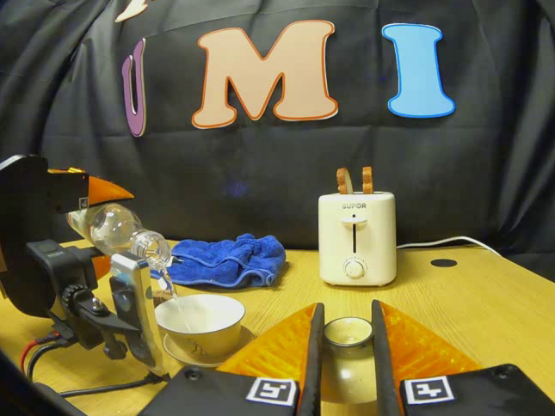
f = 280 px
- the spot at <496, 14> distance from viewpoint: 0.42 m
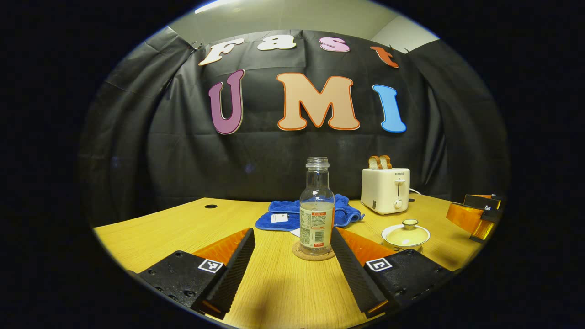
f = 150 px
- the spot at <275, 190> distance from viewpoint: 0.58 m
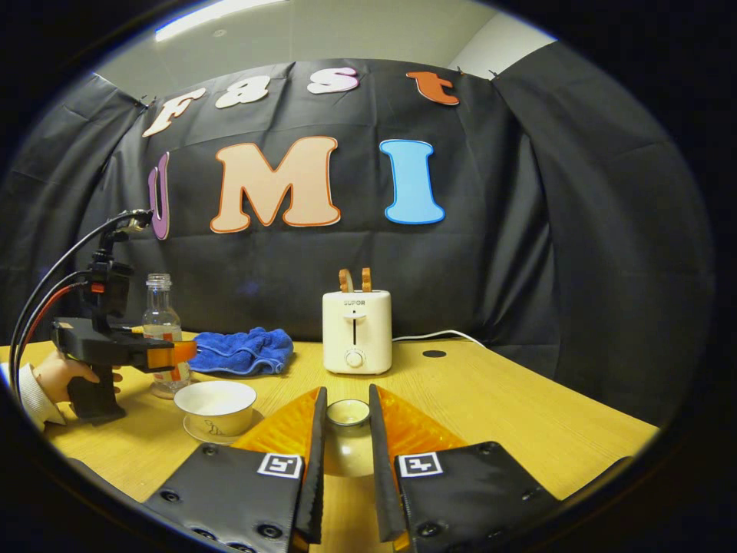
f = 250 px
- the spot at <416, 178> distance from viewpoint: 0.67 m
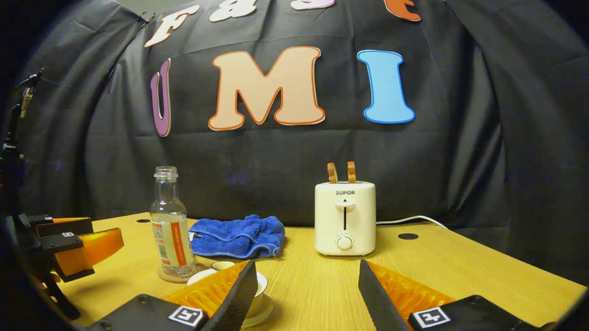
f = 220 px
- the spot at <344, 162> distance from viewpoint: 0.65 m
